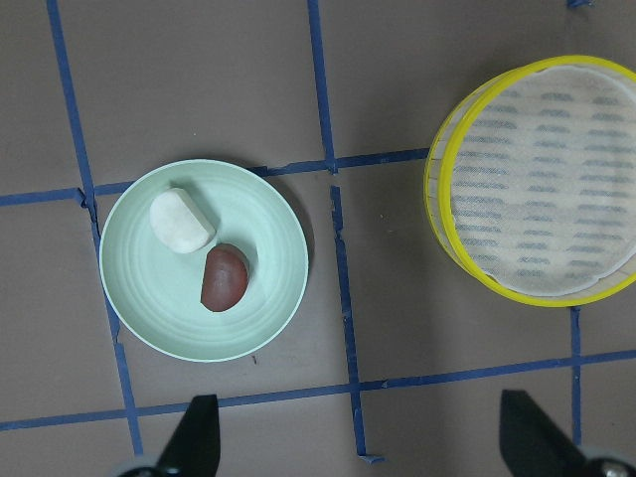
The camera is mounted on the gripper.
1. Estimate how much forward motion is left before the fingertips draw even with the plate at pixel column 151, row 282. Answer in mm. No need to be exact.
I'd say 305 millimeters.
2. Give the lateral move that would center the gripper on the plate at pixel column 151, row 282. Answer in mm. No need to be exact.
Should be 186 millimeters to the left.
